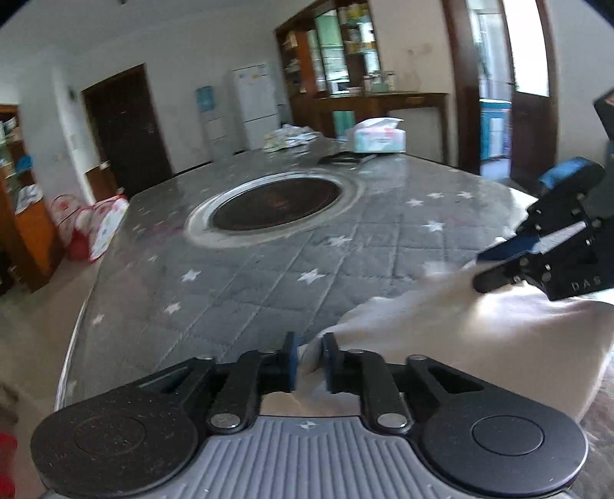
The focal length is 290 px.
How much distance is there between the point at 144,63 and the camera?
279.7 cm

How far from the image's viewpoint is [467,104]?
5.483ft

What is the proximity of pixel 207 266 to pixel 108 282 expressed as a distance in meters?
0.18

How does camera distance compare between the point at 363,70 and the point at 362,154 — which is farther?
the point at 363,70

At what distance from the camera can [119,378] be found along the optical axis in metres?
0.20

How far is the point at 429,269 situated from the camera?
253mm

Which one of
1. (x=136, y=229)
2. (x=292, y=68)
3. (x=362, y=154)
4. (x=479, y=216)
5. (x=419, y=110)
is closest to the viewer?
(x=479, y=216)

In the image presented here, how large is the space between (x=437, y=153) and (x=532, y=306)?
2407mm

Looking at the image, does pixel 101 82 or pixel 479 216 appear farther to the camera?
pixel 101 82

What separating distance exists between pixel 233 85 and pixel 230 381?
169.02 inches

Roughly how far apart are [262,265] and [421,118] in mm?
2451

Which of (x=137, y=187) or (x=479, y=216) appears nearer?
(x=479, y=216)

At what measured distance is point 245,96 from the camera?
3365 millimetres

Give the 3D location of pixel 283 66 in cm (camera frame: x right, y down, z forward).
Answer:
(-40.1, -319.1, 365.7)

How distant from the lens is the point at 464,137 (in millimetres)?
1821

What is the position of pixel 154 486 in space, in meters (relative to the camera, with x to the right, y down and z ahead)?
(-0.029, 0.040, 0.035)

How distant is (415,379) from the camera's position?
0.259ft

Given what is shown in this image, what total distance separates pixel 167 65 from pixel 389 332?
4.62 m

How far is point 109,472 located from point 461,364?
0.19 metres

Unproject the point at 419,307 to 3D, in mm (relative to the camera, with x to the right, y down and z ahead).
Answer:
(81, 28, 199)

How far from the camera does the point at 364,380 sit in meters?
0.08

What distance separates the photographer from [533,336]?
0.508 feet

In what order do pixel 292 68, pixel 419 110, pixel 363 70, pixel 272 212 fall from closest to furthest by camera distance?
pixel 272 212 → pixel 419 110 → pixel 363 70 → pixel 292 68
